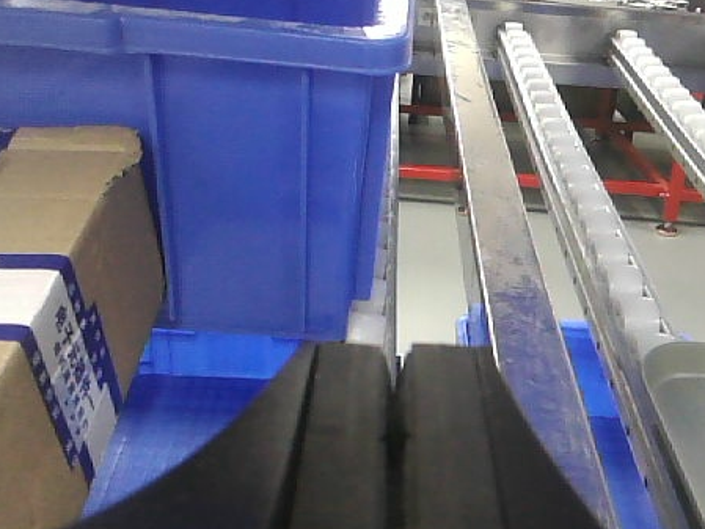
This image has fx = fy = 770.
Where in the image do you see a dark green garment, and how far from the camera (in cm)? can't see any dark green garment
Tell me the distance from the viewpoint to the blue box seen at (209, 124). 33.9 centimetres
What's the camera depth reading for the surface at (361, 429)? 9.6 centimetres
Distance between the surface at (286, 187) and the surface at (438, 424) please 27.8 centimetres
